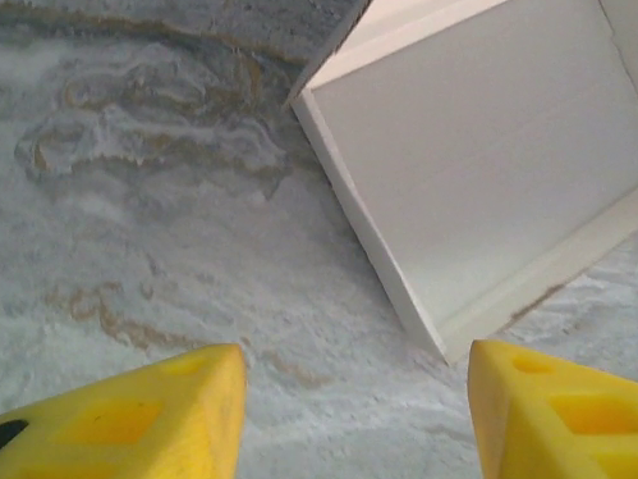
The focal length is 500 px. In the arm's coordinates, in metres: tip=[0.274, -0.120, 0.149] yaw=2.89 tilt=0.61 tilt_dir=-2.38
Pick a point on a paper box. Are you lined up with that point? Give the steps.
Paper box: at (501, 110)
Where the gripper would land if lowered vertically: (248, 280)
Error right in the image ≈ 0.132 m
Error up in the image ≈ 0.084 m
Image right, in the arm's axes = (cos(yaw), sin(yaw)) = (cos(2.89), sin(2.89)) = (-0.969, 0.249)
Image up, in the arm's axes = (-sin(yaw), cos(yaw)) = (-0.249, -0.969)
Move = error right × image right + error up × image up = 0.132 × (-0.969, 0.249) + 0.084 × (-0.249, -0.969) = (-0.149, -0.049) m
Goal = tip + move = (0.274, -0.120) + (-0.149, -0.049) = (0.125, -0.169) m
Distance to move = √((-0.149)² + (-0.049)²) = 0.157 m
Lined up (within 0.02 m)? 0.157 ≥ 0.02, so no
